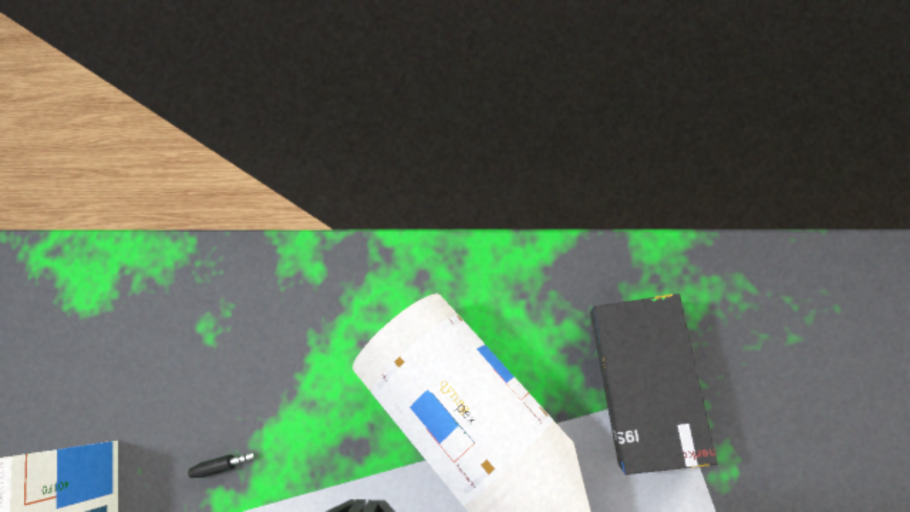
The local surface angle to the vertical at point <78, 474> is 0 degrees.
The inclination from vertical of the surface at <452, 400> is 83 degrees.
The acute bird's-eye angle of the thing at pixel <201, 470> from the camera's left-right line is 15 degrees.
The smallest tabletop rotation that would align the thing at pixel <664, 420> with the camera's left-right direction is 82 degrees.
